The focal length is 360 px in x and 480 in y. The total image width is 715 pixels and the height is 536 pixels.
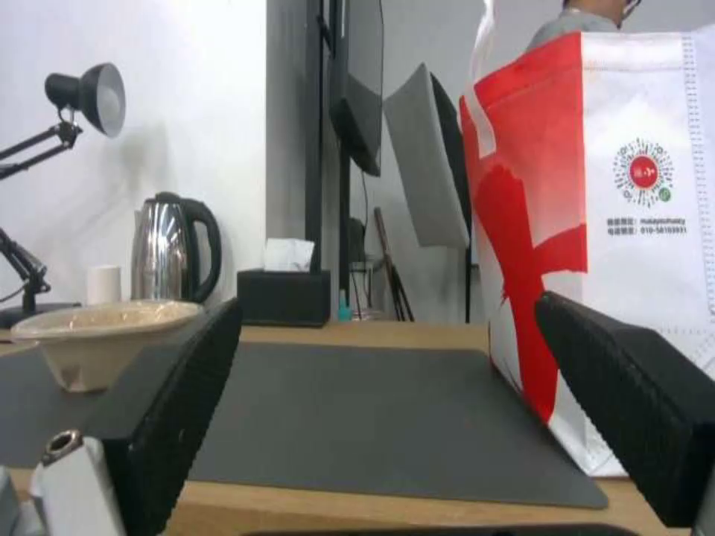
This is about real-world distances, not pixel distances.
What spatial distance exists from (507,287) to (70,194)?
117.6 centimetres

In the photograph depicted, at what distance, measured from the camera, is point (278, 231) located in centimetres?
100.9

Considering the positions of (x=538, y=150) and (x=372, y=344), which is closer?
(x=538, y=150)

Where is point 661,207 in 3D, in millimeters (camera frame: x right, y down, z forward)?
(232, -38, 284)

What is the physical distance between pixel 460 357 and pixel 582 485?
342 millimetres

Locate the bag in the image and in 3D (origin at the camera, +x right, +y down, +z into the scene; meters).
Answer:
(619, 245), at (0.202, -0.016, 0.287)

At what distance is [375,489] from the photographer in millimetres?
275

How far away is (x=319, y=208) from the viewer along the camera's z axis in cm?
105.0

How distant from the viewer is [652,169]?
11.33 inches

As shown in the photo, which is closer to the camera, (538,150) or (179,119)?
(538,150)

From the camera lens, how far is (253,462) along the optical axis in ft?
1.000

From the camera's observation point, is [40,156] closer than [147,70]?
Yes

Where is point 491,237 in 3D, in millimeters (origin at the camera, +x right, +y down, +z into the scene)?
(134, -26, 381)

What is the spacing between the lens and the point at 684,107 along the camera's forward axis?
29.2 centimetres

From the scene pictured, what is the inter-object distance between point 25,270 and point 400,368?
84.7cm

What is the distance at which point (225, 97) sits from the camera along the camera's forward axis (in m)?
0.932

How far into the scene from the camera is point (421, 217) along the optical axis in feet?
7.092

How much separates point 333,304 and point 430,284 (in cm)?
269.6
